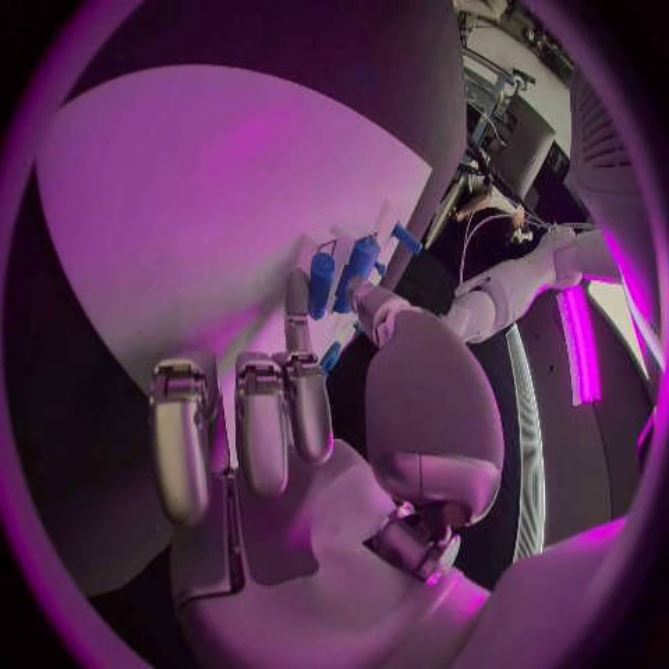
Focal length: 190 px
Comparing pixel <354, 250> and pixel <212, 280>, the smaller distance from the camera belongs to pixel <212, 280>.
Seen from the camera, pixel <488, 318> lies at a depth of 28.7 cm.
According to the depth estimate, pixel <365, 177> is 12.7 cm from the camera.
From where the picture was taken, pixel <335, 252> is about 12.8 cm away.
